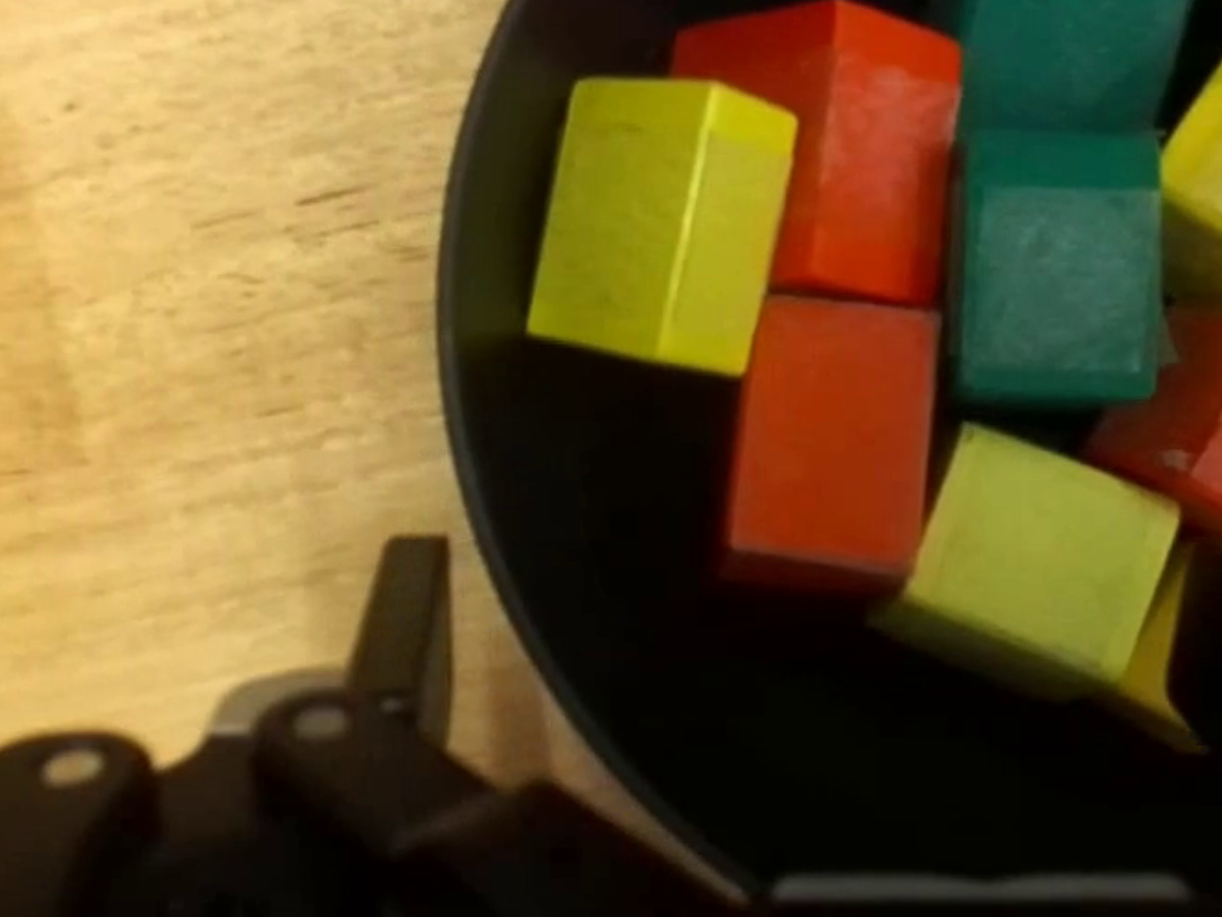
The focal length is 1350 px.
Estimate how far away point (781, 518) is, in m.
0.18
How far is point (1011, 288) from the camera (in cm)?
18.6
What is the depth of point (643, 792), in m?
0.16
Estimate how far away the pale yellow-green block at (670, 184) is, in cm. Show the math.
Real span ≈ 3.7 cm
Endpoints: (635, 358), (691, 82)
Span in the image = √((691 − 635)² + (358 − 82)²) = 282 px
Distance from the camera = focal length × real span ÷ span in the image = 1350 × 3.7 ÷ 282 = 17.7 cm
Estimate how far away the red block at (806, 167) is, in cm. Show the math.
Real span ≈ 4.0 cm
Endpoints: (794, 290), (824, 1)
Span in the image = √((824 − 794)² + (290 − 1)²) = 291 px
Distance from the camera = focal length × real span ÷ span in the image = 1350 × 4.0 ÷ 291 = 18.6 cm
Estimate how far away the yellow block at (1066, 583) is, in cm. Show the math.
Real span ≈ 3.3 cm
Endpoints: (927, 525), (1145, 616)
Span in the image = √((1145 − 927)² + (616 − 525)²) = 236 px
Distance from the camera = focal length × real span ÷ span in the image = 1350 × 3.3 ÷ 236 = 18.9 cm
